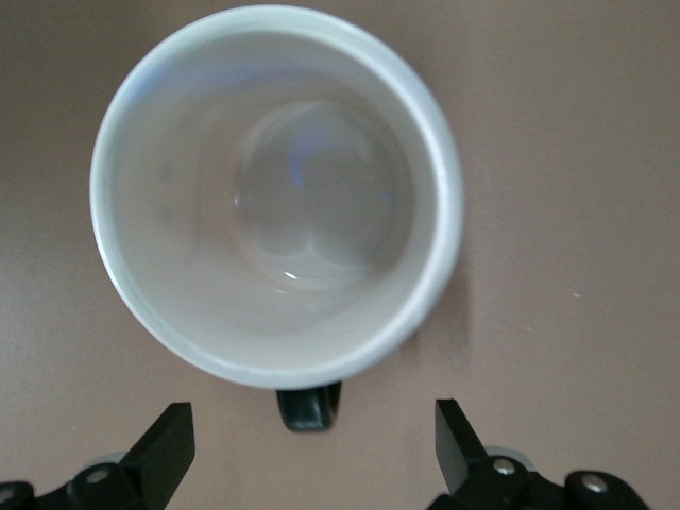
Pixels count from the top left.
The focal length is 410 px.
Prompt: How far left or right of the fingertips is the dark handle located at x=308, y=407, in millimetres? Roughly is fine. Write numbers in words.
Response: One millimetre to the left

